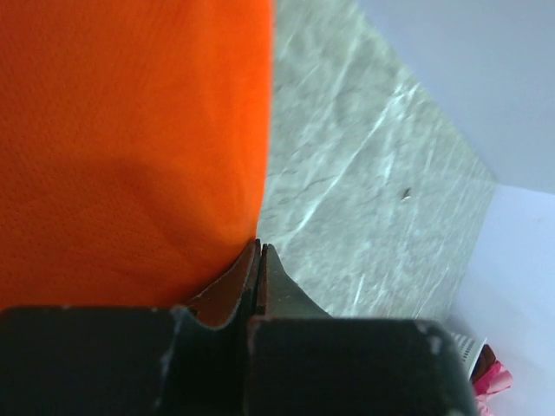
How far is the surface at (125, 26) located from the surface at (370, 283) (cm)? Just the number.
29.6
What depth would a depth sensor at the camera report for the surface at (344, 118) (cm)? Just the number.
20.5
Which is closest to the camera between the surface at (408, 57) and the surface at (473, 178)?
surface at (408, 57)
Checking: how far is the surface at (249, 26) from my camera right now (cm)? Just the number.
12.4
